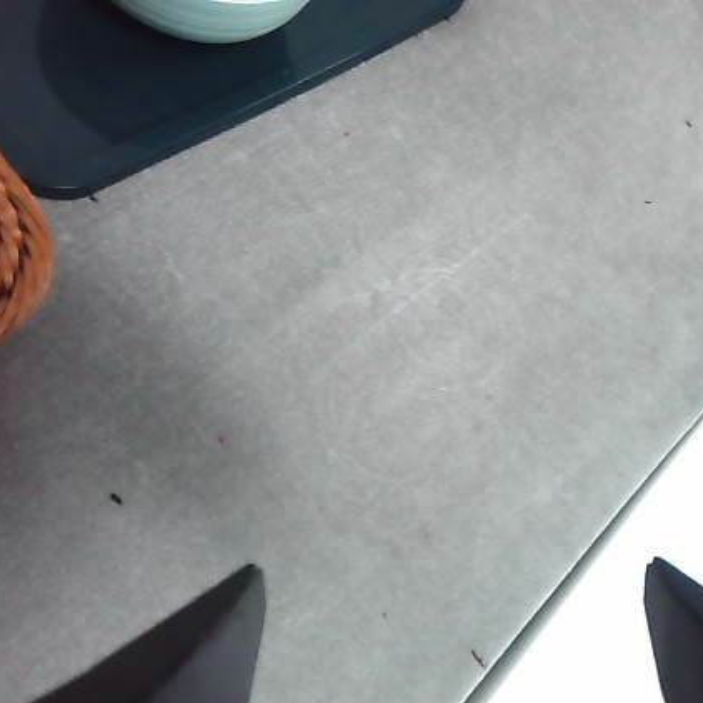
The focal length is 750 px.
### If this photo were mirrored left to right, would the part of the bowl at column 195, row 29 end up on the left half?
no

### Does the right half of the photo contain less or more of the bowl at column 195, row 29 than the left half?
less

